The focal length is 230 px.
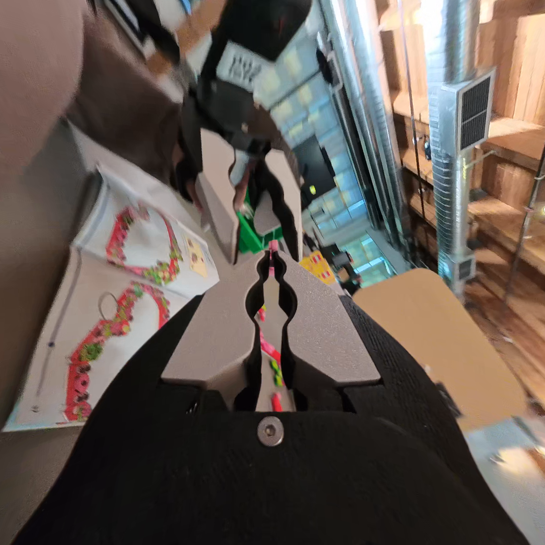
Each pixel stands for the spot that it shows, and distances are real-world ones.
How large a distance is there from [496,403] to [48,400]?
0.694 meters

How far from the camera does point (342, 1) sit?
3770 mm

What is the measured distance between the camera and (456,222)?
11.185 ft

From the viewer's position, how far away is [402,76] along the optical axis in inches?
163.69

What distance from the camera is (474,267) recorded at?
13.122 ft

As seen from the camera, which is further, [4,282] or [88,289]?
[88,289]

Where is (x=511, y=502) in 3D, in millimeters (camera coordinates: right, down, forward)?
(4457, 4282, 4256)

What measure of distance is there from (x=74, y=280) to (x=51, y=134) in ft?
0.508

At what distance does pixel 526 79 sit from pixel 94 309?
407.4 centimetres

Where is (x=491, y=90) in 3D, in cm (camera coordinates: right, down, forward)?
(205.1, -170.5, 214.4)

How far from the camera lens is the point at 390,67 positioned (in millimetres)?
4319

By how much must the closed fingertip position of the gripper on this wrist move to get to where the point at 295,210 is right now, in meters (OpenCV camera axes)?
(0.019, -0.036, 0.030)

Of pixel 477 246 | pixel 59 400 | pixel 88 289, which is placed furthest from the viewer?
pixel 477 246

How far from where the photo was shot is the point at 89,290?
0.173 m

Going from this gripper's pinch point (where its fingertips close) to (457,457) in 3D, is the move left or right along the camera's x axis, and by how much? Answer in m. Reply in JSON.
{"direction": "right", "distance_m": 0.040}

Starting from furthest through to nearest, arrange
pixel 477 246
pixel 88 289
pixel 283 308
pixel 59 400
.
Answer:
pixel 477 246, pixel 88 289, pixel 59 400, pixel 283 308

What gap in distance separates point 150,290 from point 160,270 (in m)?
0.028

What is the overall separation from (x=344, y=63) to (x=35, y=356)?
20.183 feet

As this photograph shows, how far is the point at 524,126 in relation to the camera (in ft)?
8.364

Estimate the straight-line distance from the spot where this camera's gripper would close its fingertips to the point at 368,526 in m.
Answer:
0.129

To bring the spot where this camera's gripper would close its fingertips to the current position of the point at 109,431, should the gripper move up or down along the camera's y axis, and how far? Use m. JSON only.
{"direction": "down", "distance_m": 0.051}

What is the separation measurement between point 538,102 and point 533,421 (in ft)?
18.578

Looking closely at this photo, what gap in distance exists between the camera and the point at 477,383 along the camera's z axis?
48.0cm

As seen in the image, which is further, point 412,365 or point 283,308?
point 283,308

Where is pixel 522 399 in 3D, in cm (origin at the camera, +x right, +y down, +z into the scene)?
(49.8, 25.3, 45.6)

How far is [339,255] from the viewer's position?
422.2 centimetres

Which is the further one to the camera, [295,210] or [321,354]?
[295,210]
